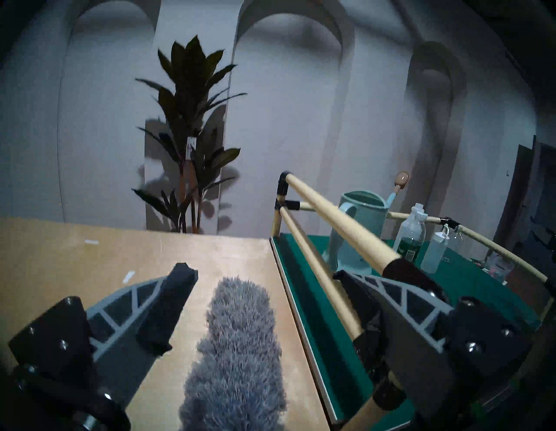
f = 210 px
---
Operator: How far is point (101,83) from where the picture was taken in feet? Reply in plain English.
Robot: About 3.9 ft.
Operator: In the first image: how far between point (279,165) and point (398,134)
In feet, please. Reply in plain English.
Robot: About 3.7 ft apart.
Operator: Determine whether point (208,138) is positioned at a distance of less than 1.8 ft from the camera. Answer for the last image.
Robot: Nope.
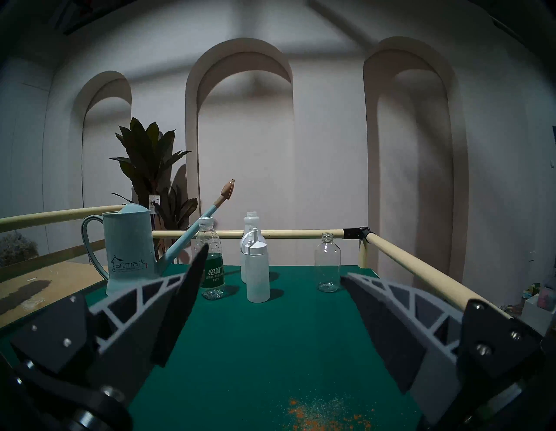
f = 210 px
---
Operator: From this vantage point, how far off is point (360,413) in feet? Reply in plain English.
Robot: Around 0.6 ft.
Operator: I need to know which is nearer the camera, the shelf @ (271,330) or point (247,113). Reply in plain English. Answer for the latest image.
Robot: The shelf @ (271,330) is in front.
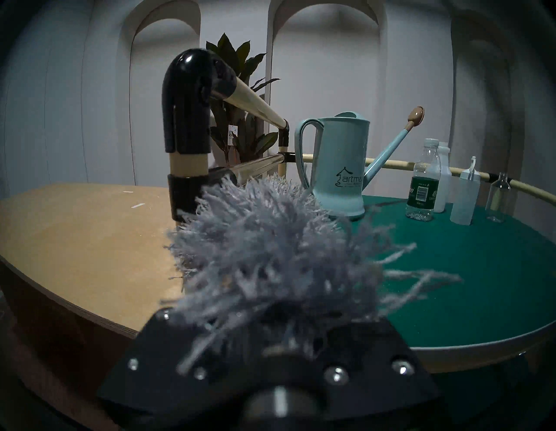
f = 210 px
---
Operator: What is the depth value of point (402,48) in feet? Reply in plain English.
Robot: That's 3.8 ft.
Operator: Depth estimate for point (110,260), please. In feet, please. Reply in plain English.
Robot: Point (110,260) sits about 1.0 ft away.
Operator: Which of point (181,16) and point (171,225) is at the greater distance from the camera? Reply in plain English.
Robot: The more distant is point (181,16).
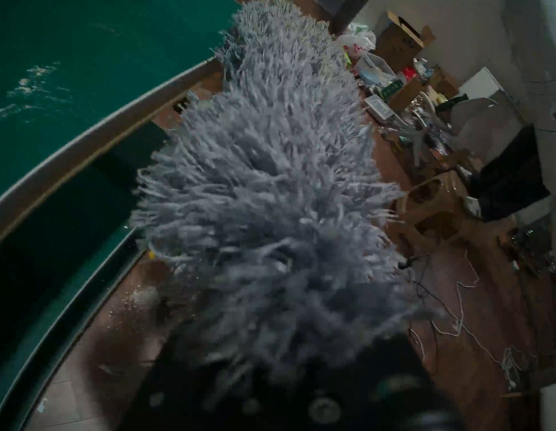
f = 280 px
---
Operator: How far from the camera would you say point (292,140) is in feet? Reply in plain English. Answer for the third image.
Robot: I'd estimate 5.3 ft.
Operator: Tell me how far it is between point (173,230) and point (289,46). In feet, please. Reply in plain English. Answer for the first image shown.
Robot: That's roughly 5.1 ft.
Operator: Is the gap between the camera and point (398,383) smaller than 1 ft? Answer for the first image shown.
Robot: Yep.
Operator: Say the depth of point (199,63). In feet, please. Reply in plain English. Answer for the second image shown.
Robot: Estimated at 4.8 ft.
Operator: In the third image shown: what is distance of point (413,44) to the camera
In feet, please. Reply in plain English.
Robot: Somewhere near 3.7 ft.
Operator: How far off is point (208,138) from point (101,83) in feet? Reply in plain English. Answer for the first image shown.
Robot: Looks like 2.9 ft.
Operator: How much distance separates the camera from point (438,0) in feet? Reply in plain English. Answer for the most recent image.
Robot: 8.3 ft from the camera.
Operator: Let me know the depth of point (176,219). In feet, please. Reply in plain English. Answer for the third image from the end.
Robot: That's 4.9 ft.
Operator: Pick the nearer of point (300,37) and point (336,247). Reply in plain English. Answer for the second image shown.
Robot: Point (336,247) sits closer.
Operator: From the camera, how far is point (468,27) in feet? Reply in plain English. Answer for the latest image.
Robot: Looks like 8.6 ft.
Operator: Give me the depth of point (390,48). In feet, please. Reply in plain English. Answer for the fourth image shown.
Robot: About 9.0 ft.
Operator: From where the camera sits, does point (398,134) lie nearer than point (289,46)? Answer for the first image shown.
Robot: Nope.
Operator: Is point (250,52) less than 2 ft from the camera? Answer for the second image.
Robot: Nope.
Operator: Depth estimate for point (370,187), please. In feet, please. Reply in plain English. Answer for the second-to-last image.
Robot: It's 4.9 ft away.
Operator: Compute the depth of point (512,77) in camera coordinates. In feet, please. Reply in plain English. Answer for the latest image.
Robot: I'd say 9.0 ft.
